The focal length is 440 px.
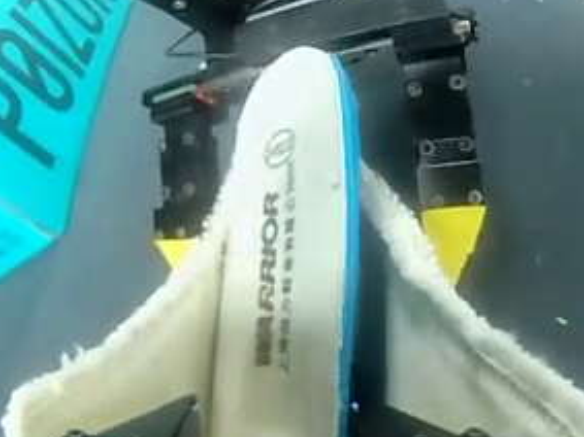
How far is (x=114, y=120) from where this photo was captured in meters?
0.334

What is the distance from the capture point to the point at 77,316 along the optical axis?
23.7 centimetres

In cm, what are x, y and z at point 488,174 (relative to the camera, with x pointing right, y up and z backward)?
(7.9, 1.9, -16.3)

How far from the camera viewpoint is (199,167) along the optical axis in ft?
0.545

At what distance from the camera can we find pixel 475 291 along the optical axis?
14.3cm

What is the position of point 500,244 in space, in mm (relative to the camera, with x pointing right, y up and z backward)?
(76, -8, -147)

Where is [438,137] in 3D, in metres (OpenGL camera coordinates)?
(0.045, 0.025, -0.127)

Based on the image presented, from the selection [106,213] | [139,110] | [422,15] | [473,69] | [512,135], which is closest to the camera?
[422,15]

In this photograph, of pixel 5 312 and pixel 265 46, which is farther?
pixel 5 312

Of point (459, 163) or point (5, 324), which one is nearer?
point (459, 163)

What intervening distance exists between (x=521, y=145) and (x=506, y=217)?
0.035 meters

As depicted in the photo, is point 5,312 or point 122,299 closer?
point 122,299

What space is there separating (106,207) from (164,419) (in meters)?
0.217

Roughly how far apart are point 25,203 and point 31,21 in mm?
187

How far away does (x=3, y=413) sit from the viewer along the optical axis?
0.761 ft

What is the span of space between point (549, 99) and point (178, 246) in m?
0.170

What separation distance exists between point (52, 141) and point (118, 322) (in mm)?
184

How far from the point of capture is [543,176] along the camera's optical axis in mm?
151

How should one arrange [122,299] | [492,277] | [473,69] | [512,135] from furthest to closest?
[122,299] > [473,69] > [512,135] > [492,277]

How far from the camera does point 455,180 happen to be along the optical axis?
12.3 cm

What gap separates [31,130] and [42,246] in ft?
0.302

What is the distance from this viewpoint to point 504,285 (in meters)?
0.139

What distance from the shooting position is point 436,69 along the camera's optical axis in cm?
12.8
